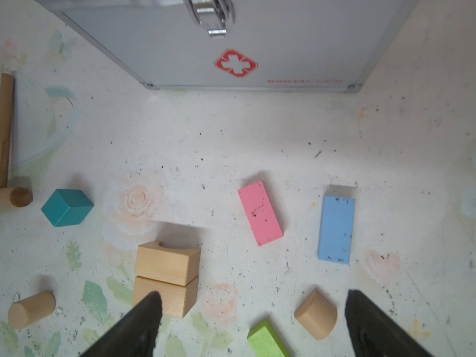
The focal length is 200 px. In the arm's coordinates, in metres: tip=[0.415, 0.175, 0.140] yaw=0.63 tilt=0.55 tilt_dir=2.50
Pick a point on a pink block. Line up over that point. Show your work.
Pink block: at (265, 225)
Where the gripper would land: (274, 243)
Offset right in the image ~ -0.007 m
Offset up in the image ~ 0.020 m
Image right, in the arm's axes = (cos(yaw), sin(yaw)) = (cos(0.63), sin(0.63)) = (0.808, 0.589)
Image up, in the arm's axes = (-sin(yaw), cos(yaw)) = (-0.589, 0.808)
Move = offset right * image right + offset up * image up = -0.007 * (0.808, 0.589) + 0.020 * (-0.589, 0.808) = (-0.017, 0.012) m
New position = tip + move = (0.415, 0.175) + (-0.017, 0.012) = (0.398, 0.187) m
Length of the move = sqrt((-0.017)**2 + 0.012**2) = 0.021 m
Lined up already (within 0.02 m)? 0.021 >= 0.02, so no
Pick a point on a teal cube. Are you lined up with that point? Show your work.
Teal cube: at (68, 206)
Where the gripper would land: (274, 243)
Offset right in the image ~ -0.232 m
Offset up in the image ~ 0.040 m
Image right, in the arm's axes = (cos(yaw), sin(yaw)) = (cos(0.63), sin(0.63)) = (0.808, 0.589)
Image up, in the arm's axes = (-sin(yaw), cos(yaw)) = (-0.589, 0.808)
Move = offset right * image right + offset up * image up = -0.232 * (0.808, 0.589) + 0.040 * (-0.589, 0.808) = (-0.211, -0.104) m
New position = tip + move = (0.415, 0.175) + (-0.211, -0.104) = (0.204, 0.071) m
Length of the move = sqrt((-0.211)**2 + (-0.104)**2) = 0.235 m
Lined up (within 0.02 m)? 0.235 >= 0.02, so no
